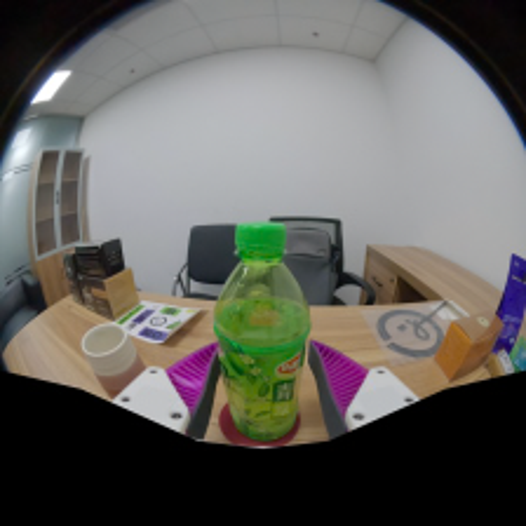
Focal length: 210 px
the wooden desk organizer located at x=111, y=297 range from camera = 33.6 cm
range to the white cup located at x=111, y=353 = 15.7 cm
